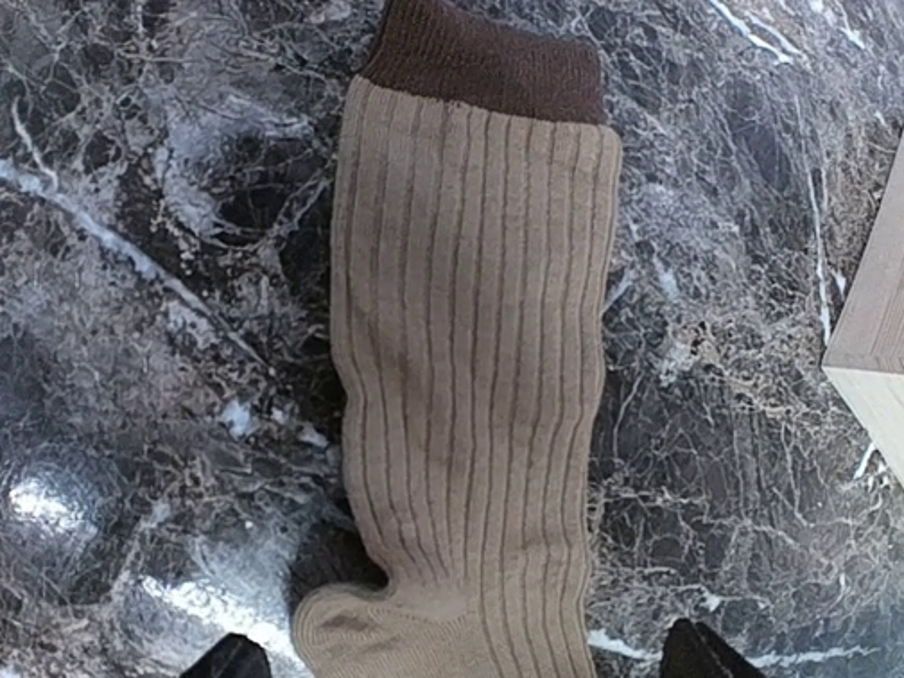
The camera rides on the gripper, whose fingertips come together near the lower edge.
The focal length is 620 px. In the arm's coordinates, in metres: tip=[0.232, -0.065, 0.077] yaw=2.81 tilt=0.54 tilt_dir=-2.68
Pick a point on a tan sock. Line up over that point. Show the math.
Tan sock: at (474, 212)
Where the gripper would land: (369, 539)
Gap right in the picture ~ 0.031 m
Gap up in the picture ~ 0.084 m
Picture right, in the arm's axes = (cos(yaw), sin(yaw)) = (cos(2.81), sin(2.81)) = (-0.946, 0.326)
Picture up, in the arm's axes = (-sin(yaw), cos(yaw)) = (-0.326, -0.946)
Move = gap right * picture right + gap up * picture up = 0.031 * (-0.946, 0.326) + 0.084 * (-0.326, -0.946) = (-0.057, -0.069) m
Target = tip + move = (0.232, -0.065) + (-0.057, -0.069) = (0.175, -0.134) m
Length of the move = sqrt((-0.057)**2 + (-0.069)**2) = 0.089 m
Lined up already (within 0.02 m)? 0.089 >= 0.02, so no
